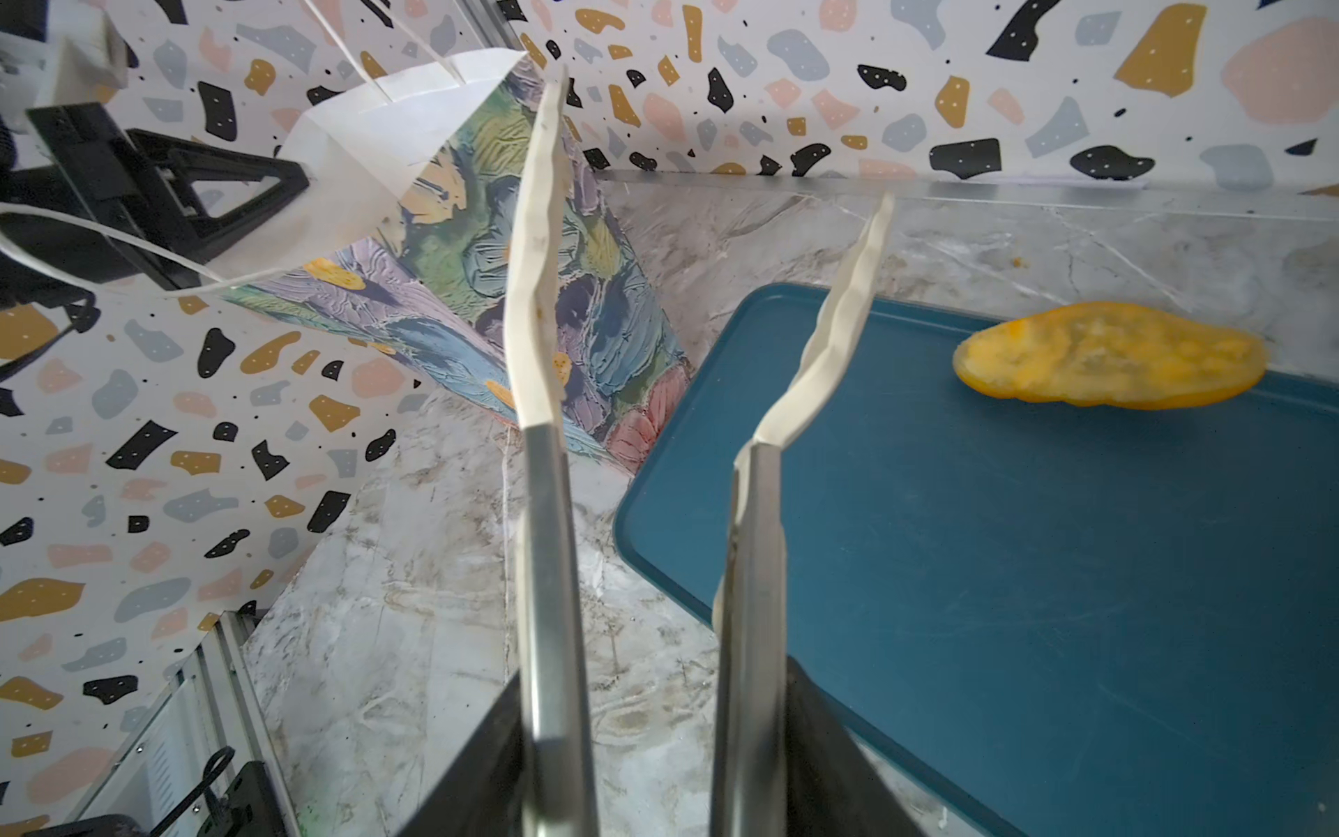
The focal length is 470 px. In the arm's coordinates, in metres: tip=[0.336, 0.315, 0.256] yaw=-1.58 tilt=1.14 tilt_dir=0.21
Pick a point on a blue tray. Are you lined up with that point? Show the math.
Blue tray: at (1015, 579)
Spot straight below the gripper: (653, 682)
Gap right in the picture ≈ 0.117 m
Gap up in the picture ≈ 0.068 m
Picture right, in the arm's axes = (cos(yaw), sin(yaw)) = (cos(-1.58), sin(-1.58)) = (-0.009, -1.000)
Picture up, in the arm's axes = (-sin(yaw), cos(yaw)) = (1.000, -0.009)
Move = gap right * picture right + gap up * picture up = 0.117 * (-0.009, -1.000) + 0.068 * (1.000, -0.009) = (0.067, -0.118) m
Target = tip + move = (0.336, 0.315) + (0.067, -0.118) = (0.403, 0.197) m
Length of the move = sqrt(0.067^2 + (-0.118)^2) = 0.136 m
Lined up (within 0.02 m)? 0.136 >= 0.02, so no
